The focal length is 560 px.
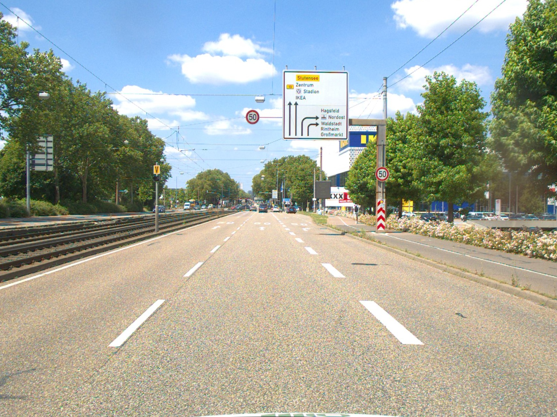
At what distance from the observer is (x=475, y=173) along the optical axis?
90.1ft

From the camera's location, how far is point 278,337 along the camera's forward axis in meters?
6.87

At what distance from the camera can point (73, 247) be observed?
840 inches

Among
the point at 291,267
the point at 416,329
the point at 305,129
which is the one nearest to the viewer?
the point at 416,329

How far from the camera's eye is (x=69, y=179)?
7227 centimetres

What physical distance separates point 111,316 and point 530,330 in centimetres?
567

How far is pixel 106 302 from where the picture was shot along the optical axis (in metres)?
8.98

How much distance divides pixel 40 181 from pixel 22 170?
259 cm

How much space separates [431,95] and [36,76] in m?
31.9

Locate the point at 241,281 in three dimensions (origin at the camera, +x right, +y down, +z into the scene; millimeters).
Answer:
(-753, 1437, 11488)

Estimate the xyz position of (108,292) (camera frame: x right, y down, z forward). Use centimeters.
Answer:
(-303, 143, 999)

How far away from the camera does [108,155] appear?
75355 mm

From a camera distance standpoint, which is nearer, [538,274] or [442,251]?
[538,274]

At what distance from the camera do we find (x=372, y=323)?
25.0 ft

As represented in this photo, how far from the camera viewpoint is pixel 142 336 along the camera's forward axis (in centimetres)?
671

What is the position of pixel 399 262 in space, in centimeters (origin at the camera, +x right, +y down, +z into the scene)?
(354, 151, 1649)

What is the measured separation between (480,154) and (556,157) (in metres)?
11.6

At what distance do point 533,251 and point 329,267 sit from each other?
21.4 feet

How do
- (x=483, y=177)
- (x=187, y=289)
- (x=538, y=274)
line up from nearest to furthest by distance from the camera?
(x=187, y=289), (x=538, y=274), (x=483, y=177)

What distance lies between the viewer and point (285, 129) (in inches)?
1169

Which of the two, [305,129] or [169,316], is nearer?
[169,316]

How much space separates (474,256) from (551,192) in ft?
11.6

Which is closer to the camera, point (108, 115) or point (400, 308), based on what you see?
point (400, 308)
